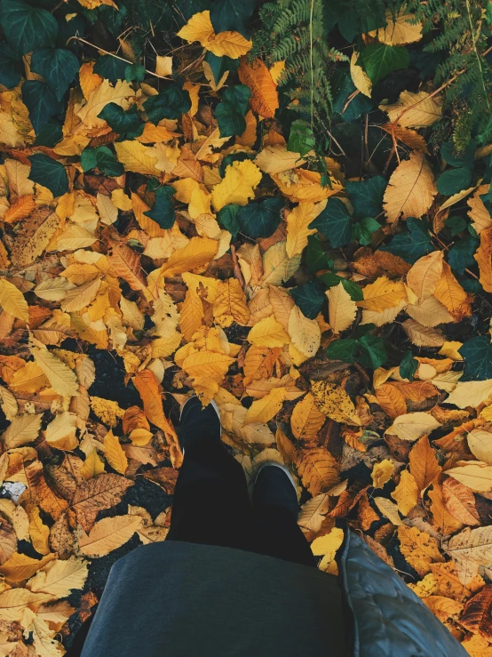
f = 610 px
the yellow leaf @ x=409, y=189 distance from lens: 1071 mm
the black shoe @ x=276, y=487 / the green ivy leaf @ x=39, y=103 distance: 814 mm
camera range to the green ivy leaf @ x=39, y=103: 1056 mm
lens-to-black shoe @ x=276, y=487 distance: 1162 mm
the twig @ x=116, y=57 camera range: 1052 mm
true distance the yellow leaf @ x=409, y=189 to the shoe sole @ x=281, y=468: 574 mm
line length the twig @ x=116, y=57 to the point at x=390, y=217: 550 mm
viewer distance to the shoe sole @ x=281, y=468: 1194 mm
